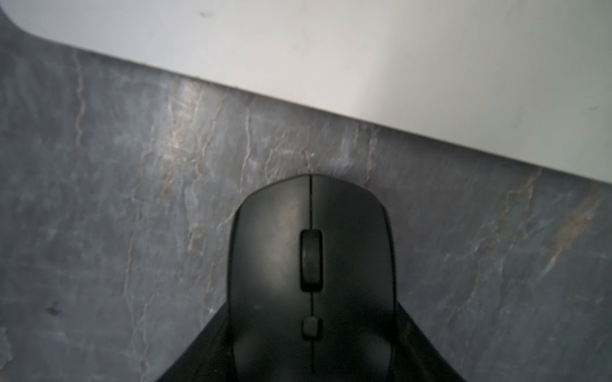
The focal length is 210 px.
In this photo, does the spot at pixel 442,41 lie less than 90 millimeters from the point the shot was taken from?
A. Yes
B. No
A

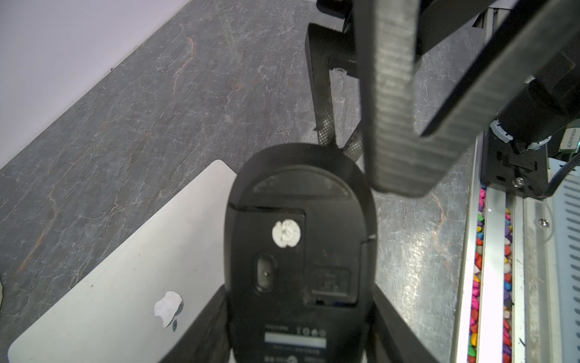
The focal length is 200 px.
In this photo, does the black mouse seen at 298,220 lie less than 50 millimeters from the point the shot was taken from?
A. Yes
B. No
B

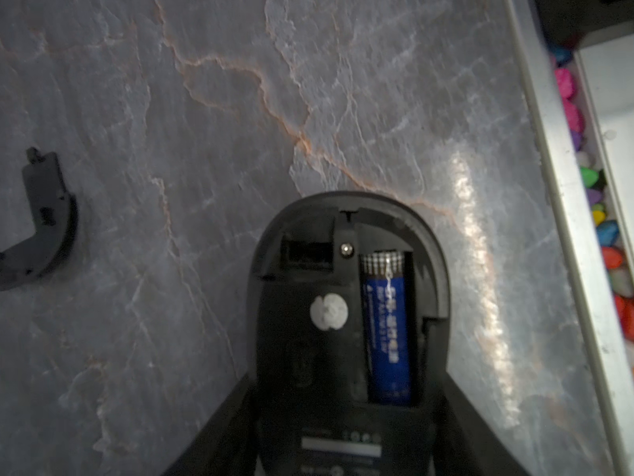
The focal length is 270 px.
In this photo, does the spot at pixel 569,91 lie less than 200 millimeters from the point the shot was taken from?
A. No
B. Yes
B

